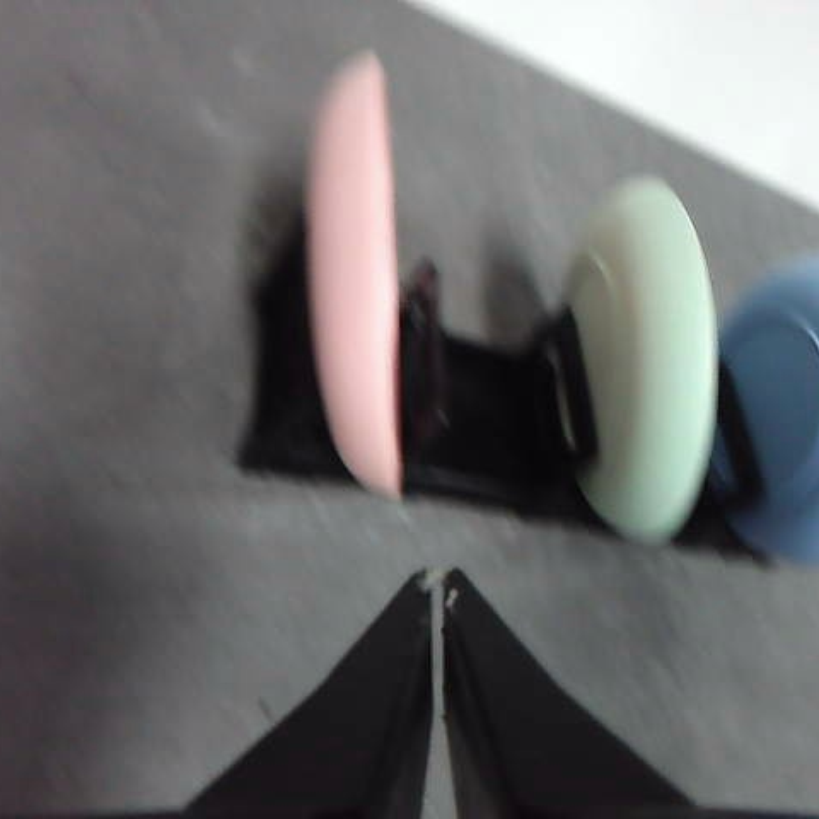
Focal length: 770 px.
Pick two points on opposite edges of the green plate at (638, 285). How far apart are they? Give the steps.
Real size ≈ 18.6 cm
Edge pixels: (637, 180), (652, 541)
Size in pixels = √((652 - 637)² + (541 - 180)²) = 361 px
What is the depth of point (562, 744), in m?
0.076
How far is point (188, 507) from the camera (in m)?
0.364
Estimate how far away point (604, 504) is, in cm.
41.7
